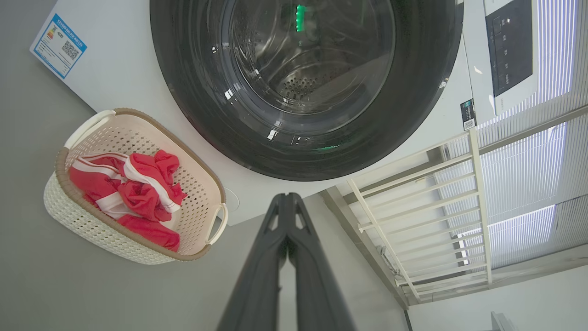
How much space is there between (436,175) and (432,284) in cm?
154.6

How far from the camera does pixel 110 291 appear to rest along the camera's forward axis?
39.8 cm

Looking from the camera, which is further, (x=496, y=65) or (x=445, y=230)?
(x=445, y=230)

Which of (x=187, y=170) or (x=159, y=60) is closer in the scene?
(x=159, y=60)

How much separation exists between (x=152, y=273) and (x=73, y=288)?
137 millimetres

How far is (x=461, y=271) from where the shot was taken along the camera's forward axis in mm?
2494

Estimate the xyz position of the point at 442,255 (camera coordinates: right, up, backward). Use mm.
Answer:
(1553, -816, -2342)

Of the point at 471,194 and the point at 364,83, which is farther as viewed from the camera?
the point at 471,194

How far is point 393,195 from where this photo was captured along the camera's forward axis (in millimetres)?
1984

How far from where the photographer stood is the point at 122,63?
0.41 meters

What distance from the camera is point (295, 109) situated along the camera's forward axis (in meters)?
0.48

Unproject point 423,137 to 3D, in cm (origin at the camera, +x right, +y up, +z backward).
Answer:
(27.4, 8.7, -47.5)

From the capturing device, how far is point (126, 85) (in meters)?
0.43

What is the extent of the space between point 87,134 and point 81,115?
7.28 inches

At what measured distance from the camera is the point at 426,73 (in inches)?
13.97

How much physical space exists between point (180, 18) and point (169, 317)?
571 mm

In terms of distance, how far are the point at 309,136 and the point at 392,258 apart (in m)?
2.35

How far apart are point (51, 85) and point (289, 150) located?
51.8 centimetres

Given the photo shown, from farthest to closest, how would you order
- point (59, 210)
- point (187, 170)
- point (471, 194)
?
point (471, 194) > point (187, 170) > point (59, 210)

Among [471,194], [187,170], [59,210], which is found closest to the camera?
[59,210]

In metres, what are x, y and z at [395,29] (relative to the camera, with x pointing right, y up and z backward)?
(0.158, 0.236, -0.344)

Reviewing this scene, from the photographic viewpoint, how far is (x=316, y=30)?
0.39 metres

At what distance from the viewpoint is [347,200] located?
206.7 centimetres
